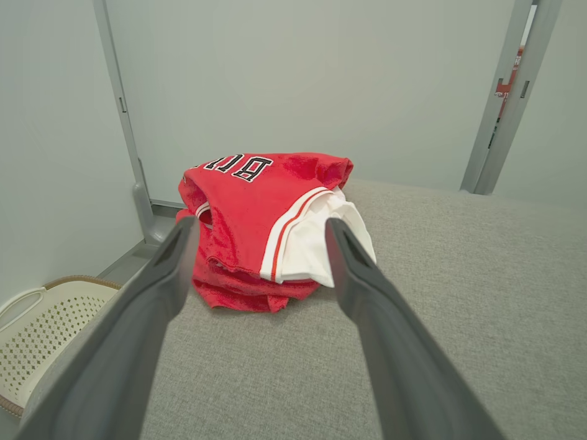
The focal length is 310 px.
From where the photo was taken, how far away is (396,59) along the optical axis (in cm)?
68.2

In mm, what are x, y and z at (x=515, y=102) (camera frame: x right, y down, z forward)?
(468, -249, 683)

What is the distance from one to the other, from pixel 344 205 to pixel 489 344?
0.17 m

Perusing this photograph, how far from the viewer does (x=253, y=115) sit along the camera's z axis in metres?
0.81

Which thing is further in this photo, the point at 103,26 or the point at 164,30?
the point at 164,30

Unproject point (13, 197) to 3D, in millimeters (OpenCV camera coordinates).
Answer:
(-486, -38, 456)

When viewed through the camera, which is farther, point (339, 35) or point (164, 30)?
point (164, 30)

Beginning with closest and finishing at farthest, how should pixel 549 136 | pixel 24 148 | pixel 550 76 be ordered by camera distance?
pixel 24 148 < pixel 550 76 < pixel 549 136

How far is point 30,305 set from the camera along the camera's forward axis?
0.51m

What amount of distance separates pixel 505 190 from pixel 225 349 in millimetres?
787

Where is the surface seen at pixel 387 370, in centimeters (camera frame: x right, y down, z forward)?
(1.9, 3.1, 6.6)

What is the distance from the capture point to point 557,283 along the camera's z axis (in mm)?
311

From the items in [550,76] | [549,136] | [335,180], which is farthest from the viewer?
[549,136]

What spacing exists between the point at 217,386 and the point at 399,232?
26.2 centimetres

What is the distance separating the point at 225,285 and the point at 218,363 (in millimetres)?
61

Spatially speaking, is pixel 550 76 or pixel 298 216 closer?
pixel 298 216

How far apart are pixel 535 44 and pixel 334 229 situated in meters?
0.78

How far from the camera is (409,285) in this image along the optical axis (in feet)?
0.99

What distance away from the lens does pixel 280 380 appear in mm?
225

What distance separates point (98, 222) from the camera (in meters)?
0.64

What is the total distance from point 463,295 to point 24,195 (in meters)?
0.67

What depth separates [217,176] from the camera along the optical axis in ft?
1.11

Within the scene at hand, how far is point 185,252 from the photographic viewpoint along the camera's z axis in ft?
0.28
